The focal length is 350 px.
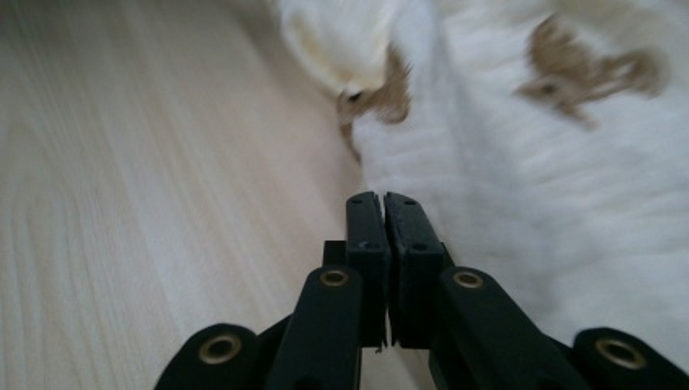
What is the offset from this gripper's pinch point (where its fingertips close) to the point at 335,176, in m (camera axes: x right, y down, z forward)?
(-0.012, -0.014, 0.038)

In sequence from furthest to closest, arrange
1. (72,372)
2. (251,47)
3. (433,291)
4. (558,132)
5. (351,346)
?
1. (251,47)
2. (558,132)
3. (72,372)
4. (433,291)
5. (351,346)

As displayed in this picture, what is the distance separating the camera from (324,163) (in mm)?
154

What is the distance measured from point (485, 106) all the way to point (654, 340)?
0.355 feet

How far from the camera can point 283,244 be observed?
0.14 metres

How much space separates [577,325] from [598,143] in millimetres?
81

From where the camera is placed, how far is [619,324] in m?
0.12

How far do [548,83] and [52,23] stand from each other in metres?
0.28

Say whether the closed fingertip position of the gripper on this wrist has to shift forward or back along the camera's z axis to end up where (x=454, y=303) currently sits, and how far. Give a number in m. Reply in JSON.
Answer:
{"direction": "back", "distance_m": 0.050}

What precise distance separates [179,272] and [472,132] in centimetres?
13.4

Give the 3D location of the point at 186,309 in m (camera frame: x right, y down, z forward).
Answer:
(-0.057, 0.042, 0.127)

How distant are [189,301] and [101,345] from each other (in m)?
0.03

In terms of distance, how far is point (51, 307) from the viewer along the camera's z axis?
0.426 feet

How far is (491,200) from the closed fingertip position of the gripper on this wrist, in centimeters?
5.9

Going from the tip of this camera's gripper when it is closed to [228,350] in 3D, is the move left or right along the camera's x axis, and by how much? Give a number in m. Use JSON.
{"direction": "left", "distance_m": 0.027}

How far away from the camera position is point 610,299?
12.3 centimetres

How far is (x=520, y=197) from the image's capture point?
0.14m

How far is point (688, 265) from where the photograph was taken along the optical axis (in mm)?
127

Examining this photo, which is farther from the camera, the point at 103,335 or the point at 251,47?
the point at 251,47

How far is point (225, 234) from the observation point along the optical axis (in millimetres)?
140

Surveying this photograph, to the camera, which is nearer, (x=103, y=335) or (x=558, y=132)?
(x=103, y=335)

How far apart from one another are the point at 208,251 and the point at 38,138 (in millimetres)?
111

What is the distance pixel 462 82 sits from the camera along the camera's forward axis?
0.17m

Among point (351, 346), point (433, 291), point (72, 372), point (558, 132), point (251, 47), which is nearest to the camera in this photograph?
point (351, 346)

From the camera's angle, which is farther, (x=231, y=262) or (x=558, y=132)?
(x=558, y=132)

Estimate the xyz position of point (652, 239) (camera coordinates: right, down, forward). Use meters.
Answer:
(0.117, 0.017, 0.132)

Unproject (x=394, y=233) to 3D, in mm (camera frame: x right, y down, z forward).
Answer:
(12, 9, 85)
